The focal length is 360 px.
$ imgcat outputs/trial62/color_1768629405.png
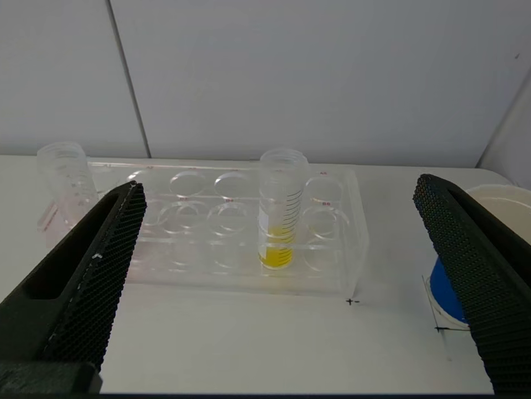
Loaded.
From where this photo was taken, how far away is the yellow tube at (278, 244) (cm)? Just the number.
25
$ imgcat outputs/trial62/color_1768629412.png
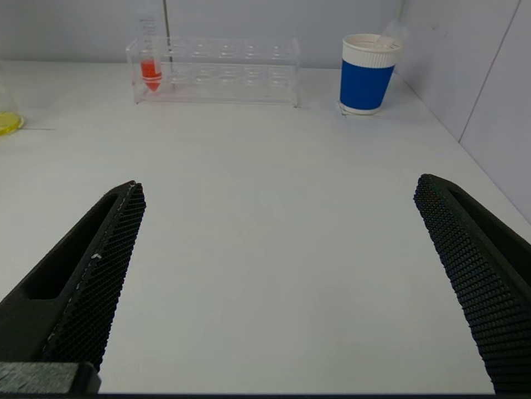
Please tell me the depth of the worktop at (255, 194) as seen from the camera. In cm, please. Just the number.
36
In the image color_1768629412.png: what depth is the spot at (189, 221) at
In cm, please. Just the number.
32
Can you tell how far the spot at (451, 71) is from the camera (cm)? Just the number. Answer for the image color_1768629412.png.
48
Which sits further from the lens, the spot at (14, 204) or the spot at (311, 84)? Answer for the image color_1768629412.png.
spot at (311, 84)
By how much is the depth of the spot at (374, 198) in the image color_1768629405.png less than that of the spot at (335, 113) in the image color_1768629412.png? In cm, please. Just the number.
13
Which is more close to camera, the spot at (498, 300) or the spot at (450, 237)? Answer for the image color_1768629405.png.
spot at (498, 300)
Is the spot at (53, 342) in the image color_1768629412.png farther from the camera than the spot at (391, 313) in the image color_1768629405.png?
no
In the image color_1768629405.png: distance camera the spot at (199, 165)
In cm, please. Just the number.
42
